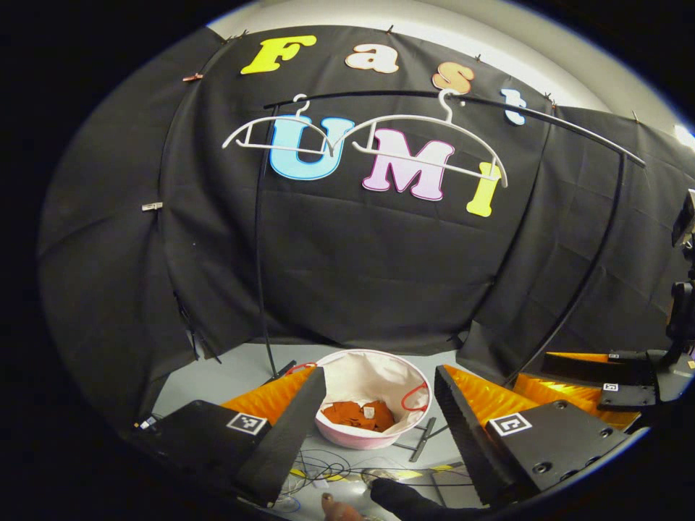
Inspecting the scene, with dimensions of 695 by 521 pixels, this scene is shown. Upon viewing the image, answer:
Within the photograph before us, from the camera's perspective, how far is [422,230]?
1.01 meters

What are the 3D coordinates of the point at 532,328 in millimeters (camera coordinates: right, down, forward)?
(954, 409, 878)

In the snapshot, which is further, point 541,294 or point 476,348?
point 476,348

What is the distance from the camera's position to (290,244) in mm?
1007

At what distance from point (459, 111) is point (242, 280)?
139.3cm

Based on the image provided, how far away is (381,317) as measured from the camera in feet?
4.16

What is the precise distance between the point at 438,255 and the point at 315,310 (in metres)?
0.72

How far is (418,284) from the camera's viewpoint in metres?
1.17

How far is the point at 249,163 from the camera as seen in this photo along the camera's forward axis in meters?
0.81

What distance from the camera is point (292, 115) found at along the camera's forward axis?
28.88 inches

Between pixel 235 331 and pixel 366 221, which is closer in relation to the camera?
pixel 366 221

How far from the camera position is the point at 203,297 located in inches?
40.97

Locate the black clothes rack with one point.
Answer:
(534, 113)

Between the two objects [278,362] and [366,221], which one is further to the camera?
[278,362]

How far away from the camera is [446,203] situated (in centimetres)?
95.1

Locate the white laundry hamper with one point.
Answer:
[367, 440]

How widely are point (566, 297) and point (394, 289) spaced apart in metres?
0.89

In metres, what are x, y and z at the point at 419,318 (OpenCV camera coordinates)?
(0.423, 0.392, 1.293)

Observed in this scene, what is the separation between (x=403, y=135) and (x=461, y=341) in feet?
4.97
